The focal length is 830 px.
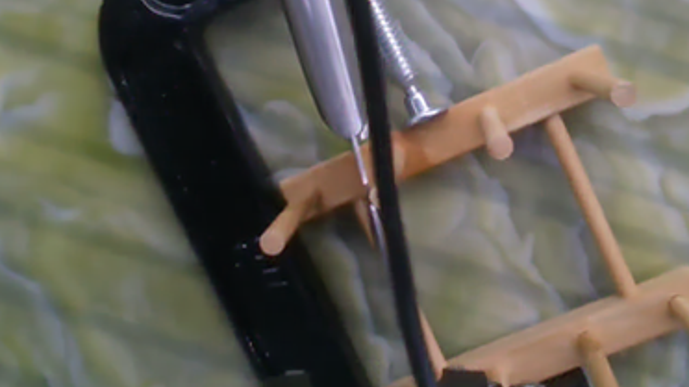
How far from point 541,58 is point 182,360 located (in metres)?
0.227

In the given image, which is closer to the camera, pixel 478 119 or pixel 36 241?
pixel 478 119

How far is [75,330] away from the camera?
0.424 metres

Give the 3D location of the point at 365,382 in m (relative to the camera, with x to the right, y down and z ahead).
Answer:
(0.011, 0.091, 0.411)

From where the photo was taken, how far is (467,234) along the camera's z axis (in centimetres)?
39.8

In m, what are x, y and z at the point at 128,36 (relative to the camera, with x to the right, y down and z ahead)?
(-0.098, -0.072, 0.384)

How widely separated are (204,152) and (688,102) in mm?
225

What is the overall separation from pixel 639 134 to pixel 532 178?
5.4cm

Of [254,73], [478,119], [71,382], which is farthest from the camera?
[71,382]

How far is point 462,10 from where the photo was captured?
15.03 inches

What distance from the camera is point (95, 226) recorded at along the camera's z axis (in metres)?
0.414

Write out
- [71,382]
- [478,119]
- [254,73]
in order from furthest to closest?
[71,382] → [254,73] → [478,119]

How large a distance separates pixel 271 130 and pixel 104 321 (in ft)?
0.412

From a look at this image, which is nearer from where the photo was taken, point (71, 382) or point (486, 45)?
point (486, 45)

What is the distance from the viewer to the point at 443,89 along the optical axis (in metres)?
0.389

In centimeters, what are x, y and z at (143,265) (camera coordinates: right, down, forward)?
(-9.7, 3.5, 41.5)

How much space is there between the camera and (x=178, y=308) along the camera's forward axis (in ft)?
1.369

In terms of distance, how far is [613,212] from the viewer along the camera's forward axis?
390 mm

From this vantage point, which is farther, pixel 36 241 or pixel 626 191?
pixel 36 241

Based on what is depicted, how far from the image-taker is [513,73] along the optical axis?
385 mm

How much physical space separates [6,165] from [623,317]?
0.981ft

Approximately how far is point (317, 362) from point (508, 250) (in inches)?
4.13

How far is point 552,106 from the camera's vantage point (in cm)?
36.6
